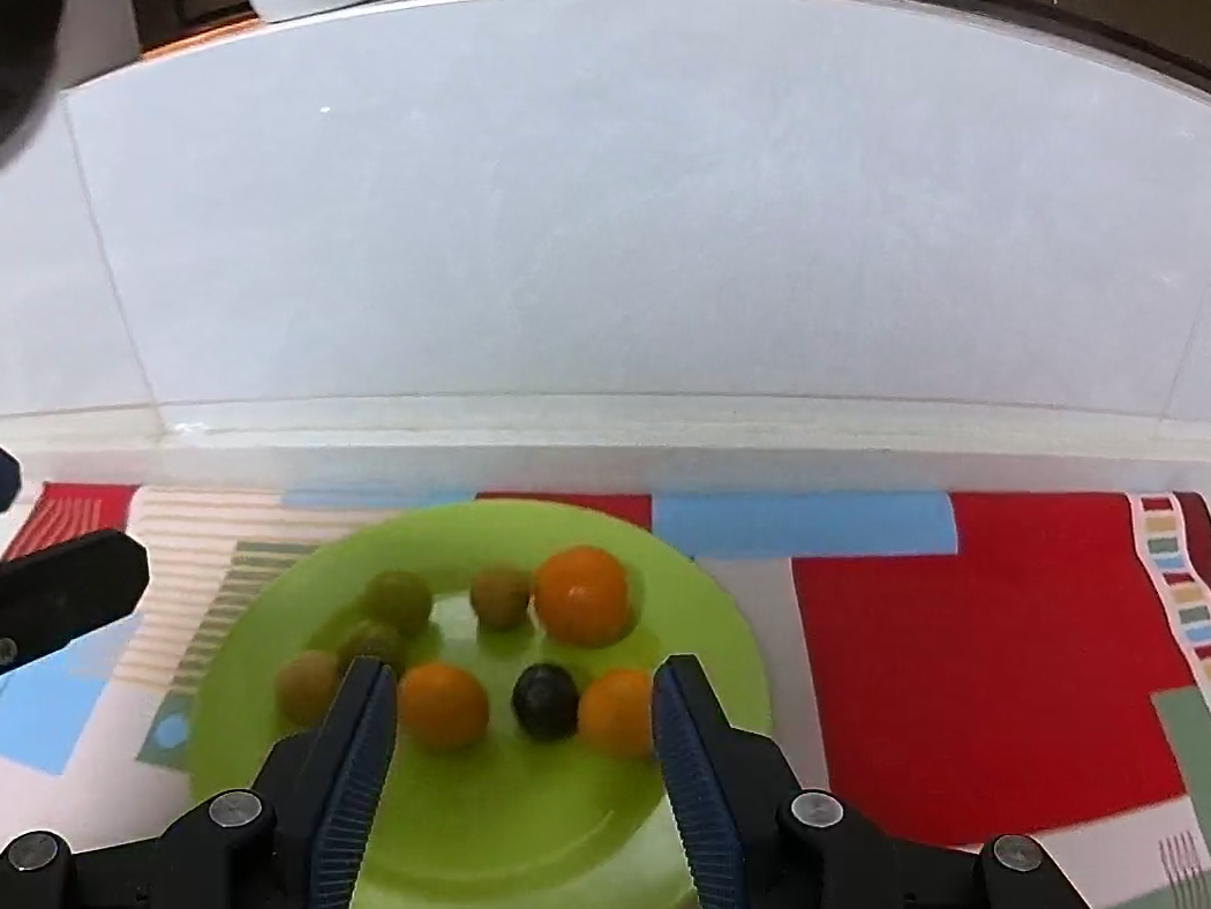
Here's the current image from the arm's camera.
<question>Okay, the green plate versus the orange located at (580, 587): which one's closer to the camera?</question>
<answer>the green plate</answer>
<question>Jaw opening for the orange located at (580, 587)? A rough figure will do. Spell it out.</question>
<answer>four centimetres</answer>
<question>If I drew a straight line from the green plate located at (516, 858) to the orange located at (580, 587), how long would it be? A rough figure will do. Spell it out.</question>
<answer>ten centimetres</answer>
